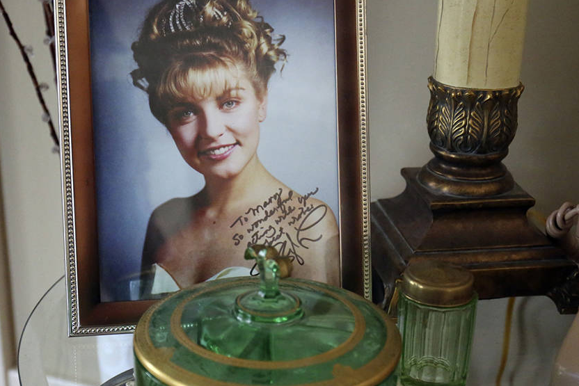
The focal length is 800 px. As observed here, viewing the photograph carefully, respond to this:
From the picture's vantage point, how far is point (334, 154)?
732mm

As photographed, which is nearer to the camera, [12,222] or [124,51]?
[124,51]

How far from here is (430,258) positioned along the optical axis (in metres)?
0.71

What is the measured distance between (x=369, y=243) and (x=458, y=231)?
0.26 feet

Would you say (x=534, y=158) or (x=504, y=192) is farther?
(x=534, y=158)

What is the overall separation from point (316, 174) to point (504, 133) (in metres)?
0.17

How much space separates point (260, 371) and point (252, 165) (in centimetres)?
25

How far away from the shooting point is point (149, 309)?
1.94 ft

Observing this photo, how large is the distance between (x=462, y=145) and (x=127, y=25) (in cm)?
32

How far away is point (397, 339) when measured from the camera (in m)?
0.56

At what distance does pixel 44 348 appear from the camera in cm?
75

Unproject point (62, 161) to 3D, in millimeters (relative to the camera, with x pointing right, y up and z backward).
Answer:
(-196, 27, -678)

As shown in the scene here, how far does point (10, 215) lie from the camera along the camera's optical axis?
1.26 metres

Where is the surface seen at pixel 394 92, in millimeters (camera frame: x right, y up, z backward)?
(127, 122, -978)

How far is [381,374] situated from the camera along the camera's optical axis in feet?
1.70

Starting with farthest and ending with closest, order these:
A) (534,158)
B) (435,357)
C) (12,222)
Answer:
(12,222) → (534,158) → (435,357)

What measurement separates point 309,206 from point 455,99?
161 mm

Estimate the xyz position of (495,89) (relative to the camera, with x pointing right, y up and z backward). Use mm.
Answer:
(179, 90, -709)

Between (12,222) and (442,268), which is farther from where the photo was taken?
(12,222)

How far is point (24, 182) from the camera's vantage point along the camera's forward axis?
123 centimetres

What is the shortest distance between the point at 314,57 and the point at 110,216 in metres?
0.23

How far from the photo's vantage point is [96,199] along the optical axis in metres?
0.69

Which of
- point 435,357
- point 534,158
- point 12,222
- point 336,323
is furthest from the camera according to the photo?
point 12,222
